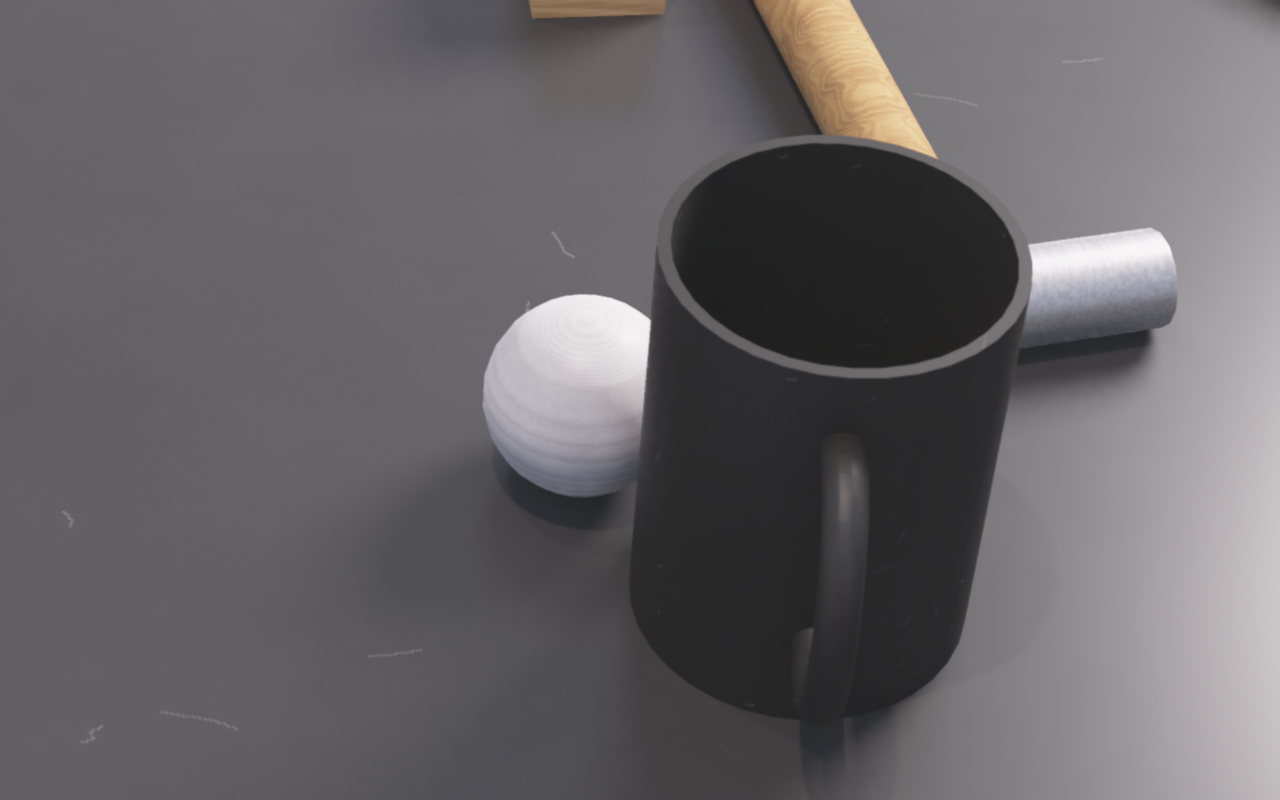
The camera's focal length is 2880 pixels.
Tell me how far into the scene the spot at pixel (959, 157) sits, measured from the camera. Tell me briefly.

Somewhere near 0.829m.

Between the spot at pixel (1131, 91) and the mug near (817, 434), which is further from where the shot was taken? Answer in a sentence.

The spot at pixel (1131, 91) is further.

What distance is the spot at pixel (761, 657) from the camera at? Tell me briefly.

0.656m from the camera.

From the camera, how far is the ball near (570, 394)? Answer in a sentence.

It's about 0.684m away.

